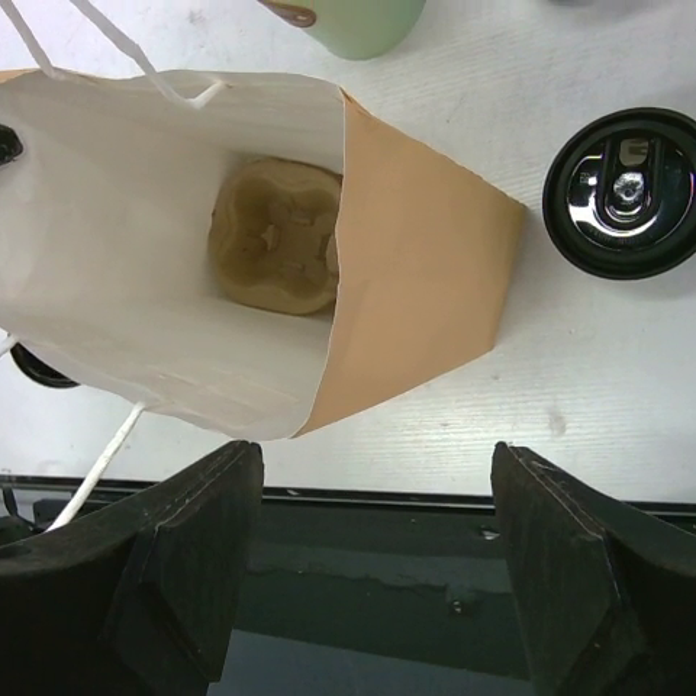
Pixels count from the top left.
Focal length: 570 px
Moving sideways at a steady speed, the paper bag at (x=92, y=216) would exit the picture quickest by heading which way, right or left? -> Left
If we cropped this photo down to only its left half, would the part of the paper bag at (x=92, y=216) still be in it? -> Yes
